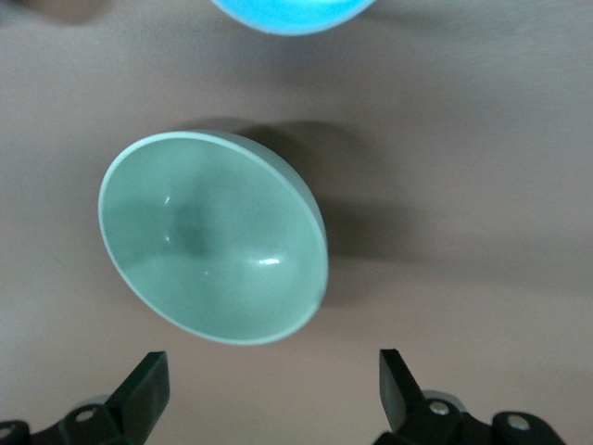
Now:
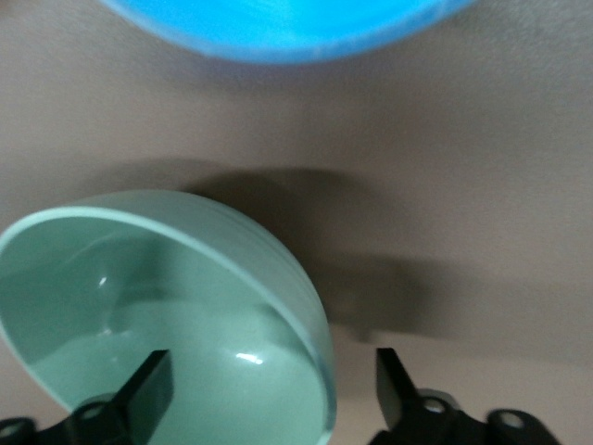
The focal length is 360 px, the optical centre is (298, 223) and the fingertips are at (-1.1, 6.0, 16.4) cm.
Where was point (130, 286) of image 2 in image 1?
[186, 203]
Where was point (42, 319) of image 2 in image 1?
[129, 237]
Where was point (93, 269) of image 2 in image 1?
[162, 190]
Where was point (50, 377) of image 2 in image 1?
[134, 278]
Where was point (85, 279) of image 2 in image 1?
[157, 199]
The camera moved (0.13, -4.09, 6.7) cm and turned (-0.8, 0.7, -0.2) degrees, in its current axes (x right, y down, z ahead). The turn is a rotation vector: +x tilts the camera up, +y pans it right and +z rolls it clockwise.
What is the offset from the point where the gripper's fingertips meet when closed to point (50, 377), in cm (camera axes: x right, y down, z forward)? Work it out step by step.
Match in image 1: (134, 278)
Lens distortion: small
Corrected for the turn = (134, 278) rotated by (0.8, -0.7, 0.2) degrees = (129, 273)
Shift in y = 273 - 377 = -104 px
Pixels from centre = 273 - 223 = 50 px
Depth = (focal length * move down - pixels from centre * move ahead) / shift = (360 * (-4.09) - 50 * 6.7) / (-104) = (-1472.4 - 335) / (-104) = -1807.4 / (-104) = 17.4 cm
Right of the camera: about -12.2 cm
Down from the camera: about 7.5 cm
From the fingertips = (right, down, depth) - fingertips = (-12.2, 7.5, 17.4) - (-1.1, 6.0, 16.4) = (-11.1, 1.5, 1.0) cm
Would closing now pinch that exact spot? no
